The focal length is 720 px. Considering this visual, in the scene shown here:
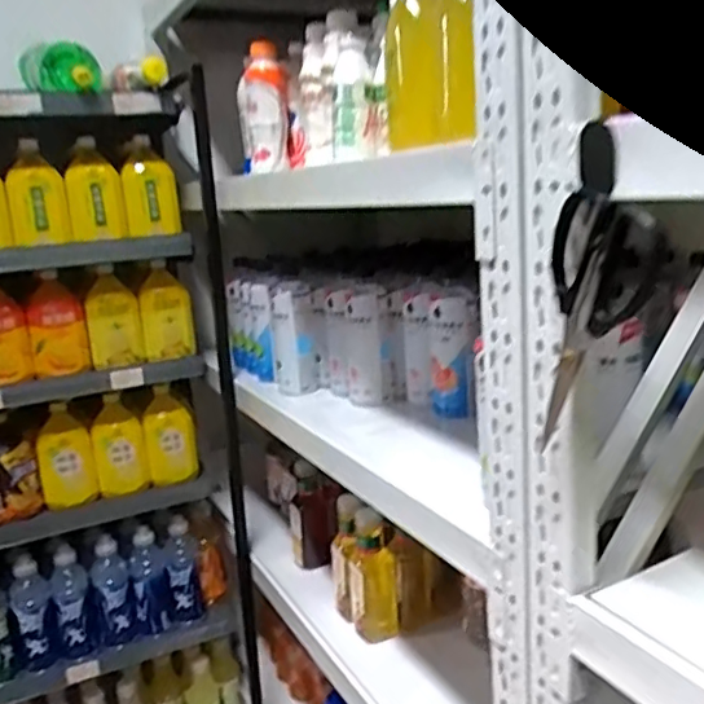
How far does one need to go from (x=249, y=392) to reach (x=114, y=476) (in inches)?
12.31

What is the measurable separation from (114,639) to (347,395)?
723 mm

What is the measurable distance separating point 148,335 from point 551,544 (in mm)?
986

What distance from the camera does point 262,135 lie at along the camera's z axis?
1157 mm

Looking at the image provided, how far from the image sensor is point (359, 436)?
1091mm

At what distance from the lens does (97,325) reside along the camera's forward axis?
4.405ft

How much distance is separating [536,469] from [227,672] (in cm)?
136.5

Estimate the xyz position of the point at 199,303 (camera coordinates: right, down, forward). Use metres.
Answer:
(-0.299, -0.096, 1.420)

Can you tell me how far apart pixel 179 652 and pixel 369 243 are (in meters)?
0.972

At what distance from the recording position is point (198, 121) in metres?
1.303

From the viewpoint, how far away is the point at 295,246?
140.4 cm

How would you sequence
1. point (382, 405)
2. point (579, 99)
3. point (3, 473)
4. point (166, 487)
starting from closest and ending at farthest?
point (579, 99) < point (382, 405) < point (3, 473) < point (166, 487)

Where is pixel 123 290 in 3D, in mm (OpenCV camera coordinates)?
(-445, -120, 1407)

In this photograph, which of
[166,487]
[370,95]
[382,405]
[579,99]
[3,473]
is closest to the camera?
[579,99]

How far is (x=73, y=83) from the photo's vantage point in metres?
1.315

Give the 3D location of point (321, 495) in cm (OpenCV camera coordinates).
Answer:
(-5.7, 26.8, 135.3)

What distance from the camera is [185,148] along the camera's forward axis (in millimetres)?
1537

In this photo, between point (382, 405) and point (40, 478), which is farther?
point (40, 478)

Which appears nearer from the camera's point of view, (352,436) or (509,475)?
(509,475)

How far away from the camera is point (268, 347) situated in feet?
4.301

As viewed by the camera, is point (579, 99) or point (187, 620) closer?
point (579, 99)

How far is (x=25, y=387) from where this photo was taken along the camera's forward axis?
129.7cm

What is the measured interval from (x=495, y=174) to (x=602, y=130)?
120 mm
